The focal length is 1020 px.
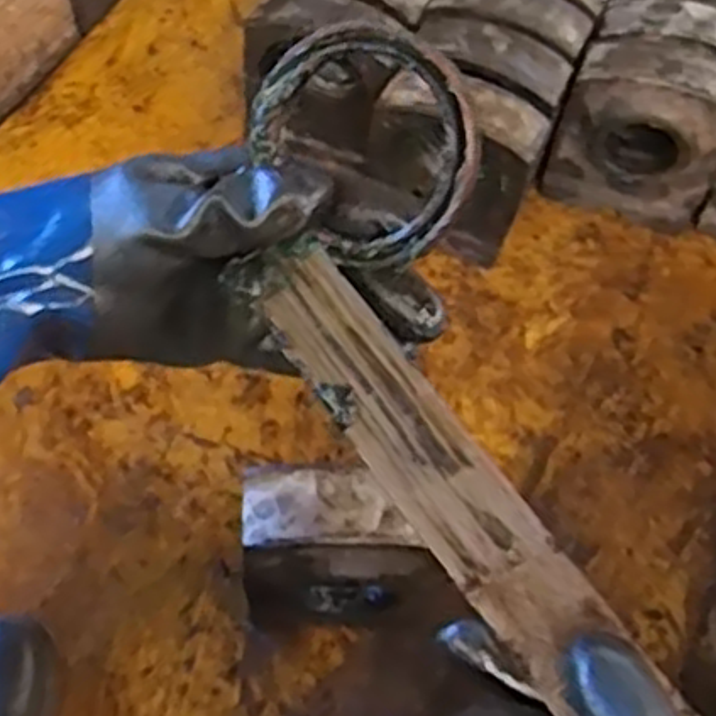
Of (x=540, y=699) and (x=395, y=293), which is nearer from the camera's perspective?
(x=540, y=699)

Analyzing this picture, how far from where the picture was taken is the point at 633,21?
105.3 centimetres

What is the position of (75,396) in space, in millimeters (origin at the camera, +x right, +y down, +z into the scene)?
(-276, 38, 973)

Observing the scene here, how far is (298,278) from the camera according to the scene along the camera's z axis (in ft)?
1.28

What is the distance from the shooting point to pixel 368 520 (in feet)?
2.45

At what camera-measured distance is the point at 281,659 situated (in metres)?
0.87

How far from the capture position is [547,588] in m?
0.35

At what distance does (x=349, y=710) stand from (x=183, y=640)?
0.15 meters

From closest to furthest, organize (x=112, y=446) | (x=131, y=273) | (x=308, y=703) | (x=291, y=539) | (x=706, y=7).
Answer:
(x=131, y=273) → (x=291, y=539) → (x=308, y=703) → (x=112, y=446) → (x=706, y=7)

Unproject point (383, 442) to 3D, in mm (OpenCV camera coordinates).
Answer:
(8, 30, 368)

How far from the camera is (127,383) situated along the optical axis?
38.96 inches

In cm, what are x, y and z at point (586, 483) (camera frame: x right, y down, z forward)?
(20.9, 11.4, 98.2)

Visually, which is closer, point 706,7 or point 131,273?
point 131,273

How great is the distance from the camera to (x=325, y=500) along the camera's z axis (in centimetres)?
75.1

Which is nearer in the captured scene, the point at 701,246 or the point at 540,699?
the point at 540,699

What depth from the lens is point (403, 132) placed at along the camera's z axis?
1.01 metres

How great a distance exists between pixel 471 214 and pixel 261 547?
443mm

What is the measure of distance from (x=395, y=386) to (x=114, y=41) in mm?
995

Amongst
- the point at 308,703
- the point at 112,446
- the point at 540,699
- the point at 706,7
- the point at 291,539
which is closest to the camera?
the point at 540,699

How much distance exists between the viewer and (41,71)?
46.46 inches

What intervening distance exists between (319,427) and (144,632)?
246 millimetres

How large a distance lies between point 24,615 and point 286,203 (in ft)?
1.98

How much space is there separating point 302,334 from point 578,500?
2.111ft
